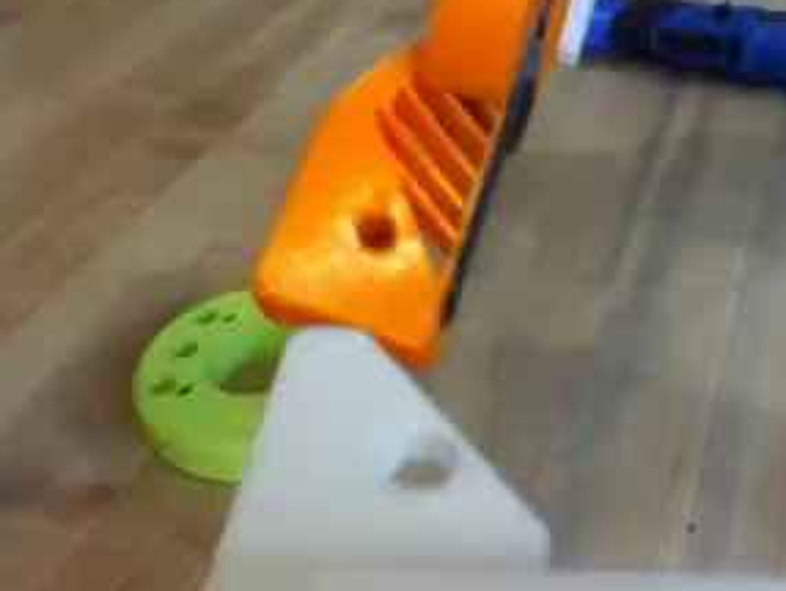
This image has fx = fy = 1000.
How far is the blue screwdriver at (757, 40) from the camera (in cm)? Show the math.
Actual span ≈ 4.4 cm
Endpoints: (753, 83), (761, 9)
Apparent span = √((761 − 753)² + (83 − 9)²) = 74 px
Depth = focal length × actual span / apparent span = 1000 × 4.4 / 74 = 59.5 cm
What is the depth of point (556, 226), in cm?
49.4
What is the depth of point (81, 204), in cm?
49.4
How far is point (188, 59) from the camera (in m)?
0.616
